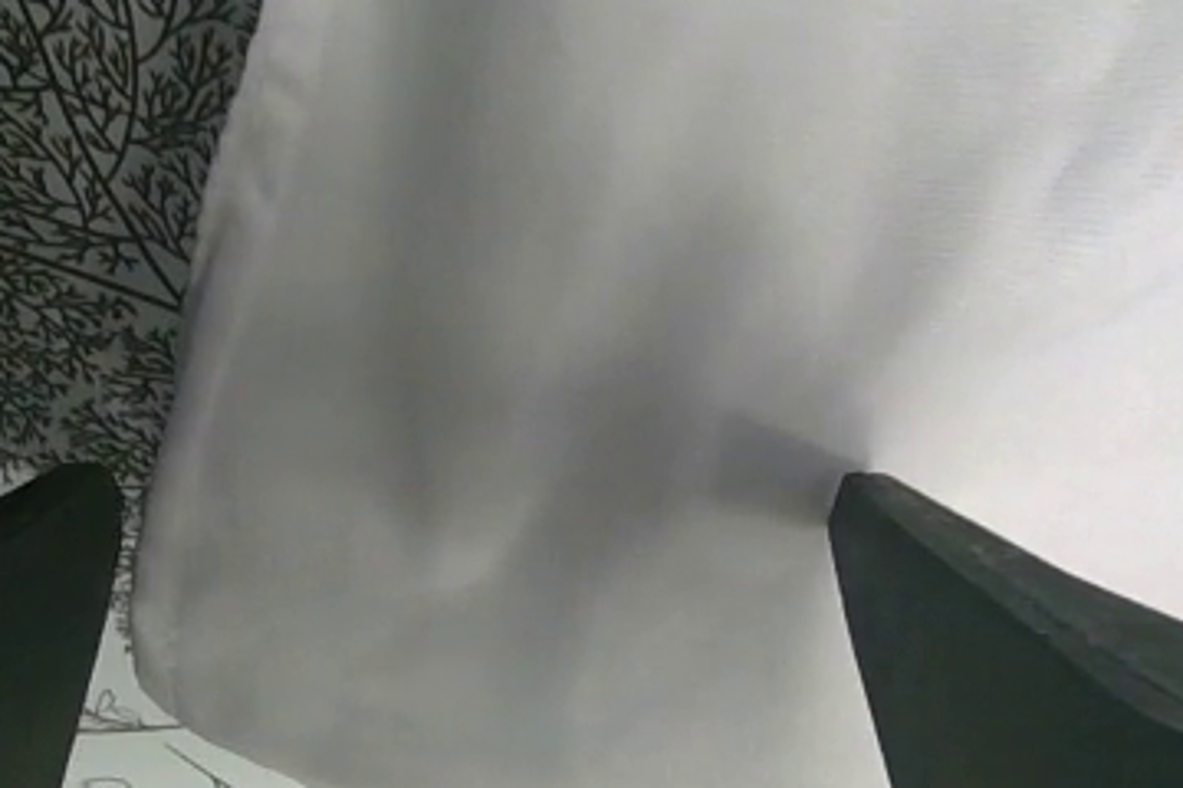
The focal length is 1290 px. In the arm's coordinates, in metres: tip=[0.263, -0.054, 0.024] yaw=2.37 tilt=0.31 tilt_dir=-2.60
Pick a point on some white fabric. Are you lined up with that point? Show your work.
White fabric: pixel (928, 18)
Going straight down, the gripper lands at: (470, 488)
Offset right in the picture ≈ 0.046 m
Offset up in the picture ≈ 0.055 m
Picture right, in the arm's axes = (cos(yaw), sin(yaw)) = (cos(2.37), sin(2.37)) = (-0.717, 0.697)
Picture up, in the arm's axes = (-sin(yaw), cos(yaw)) = (-0.697, -0.717)
Move = offset right · picture right + offset up · picture up = 0.046 · (-0.717, 0.697) + 0.055 · (-0.697, -0.717) = (-0.071, -0.007) m
Target = tip + move = (0.263, -0.054) + (-0.071, -0.007) = (0.192, -0.061) m
Distance to move = √((-0.071)² + (-0.007)²) = 0.071 m
Lined up (within 0.02 m)? 0.071 ≥ 0.02, so no
